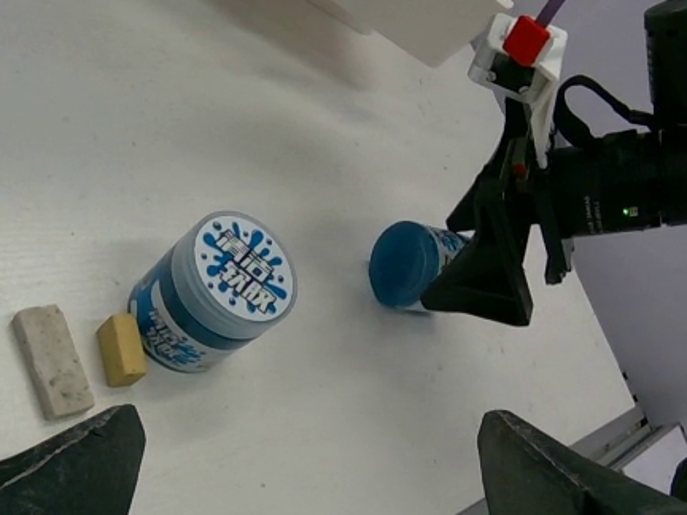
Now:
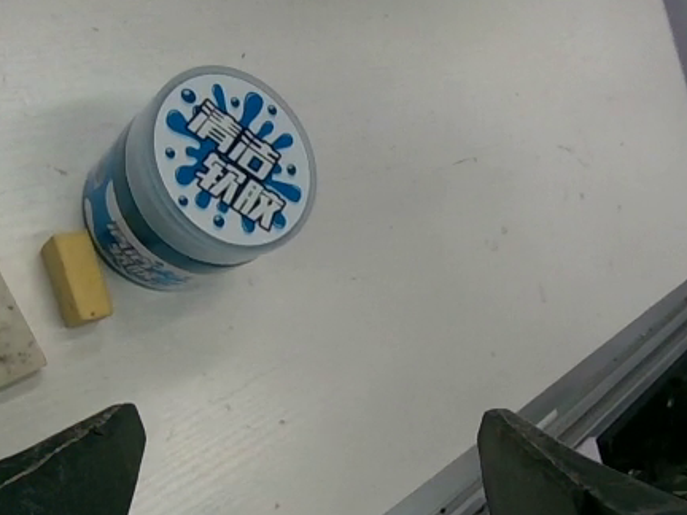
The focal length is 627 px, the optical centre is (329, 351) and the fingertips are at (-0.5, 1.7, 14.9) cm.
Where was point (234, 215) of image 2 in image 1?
[242, 300]
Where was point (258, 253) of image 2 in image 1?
[256, 331]
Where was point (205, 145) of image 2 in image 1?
[226, 255]
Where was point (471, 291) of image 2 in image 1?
[414, 409]
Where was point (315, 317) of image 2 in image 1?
[291, 409]
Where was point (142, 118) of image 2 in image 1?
[186, 237]
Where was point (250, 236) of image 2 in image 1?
[252, 314]
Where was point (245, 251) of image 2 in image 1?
[248, 326]
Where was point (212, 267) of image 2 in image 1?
[222, 341]
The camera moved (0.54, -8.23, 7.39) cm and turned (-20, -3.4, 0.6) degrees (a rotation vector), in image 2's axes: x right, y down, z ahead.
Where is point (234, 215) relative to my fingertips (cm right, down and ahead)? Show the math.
Match in image 1: (242, 300)
Lens distortion: small
Corrected for the turn = (242, 300) rotated by (20, 3.4, -0.6) degrees = (272, 65)
Parallax in y = 65 - 215 = -150 px
Pixels from centre = 65 - 351 = -286 px
Depth = (focal length · move down - pixels from centre · move ahead) / parallax = (627 · (-8.23) - (-286) · 7.39) / (-150) = (-5160.21 - (-2113.54)) / (-150) = -3046.67 / (-150) = 20.3 cm
Right of the camera = (x - centre x) · depth / focal length = (234 - 329) · 20.3 / 627 = -3.1 cm
Down from the camera = (y - centre y) · depth / focal length = (215 - 351) · 20.3 / 627 = -4.4 cm
From the fingertips = (right, down, depth) - fingertips = (-3.1, -4.4, 20.3) - (-0.5, 1.7, 14.9) = (-2.6, -6.1, 5.4) cm
Is that point where the fingertips would close? no
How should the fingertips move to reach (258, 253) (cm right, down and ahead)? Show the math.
Match in image 1: (256, 331)
Lens distortion: small
Corrected for the turn = (256, 331) rotated by (20, 3.4, -0.6) degrees = (288, 101)
Parallax in y = 101 - 253 = -152 px
Pixels from centre = 101 - 351 = -250 px
Depth = (focal length · move down - pixels from centre · move ahead) / parallax = (627 · (-8.23) - (-250) · 7.39) / (-152) = (-5160.21 - (-1847.5)) / (-152) = -3312.71 / (-152) = 21.8 cm
Right of the camera = (x - centre x) · depth / focal length = (258 - 329) · 21.8 / 627 = -2.5 cm
Down from the camera = (y - centre y) · depth / focal length = (253 - 351) · 21.8 / 627 = -3.4 cm
From the fingertips = (right, down, depth) - fingertips = (-2.5, -3.4, 21.8) - (-0.5, 1.7, 14.9) = (-2.0, -5.1, 6.9) cm
Is that point where the fingertips would close? no
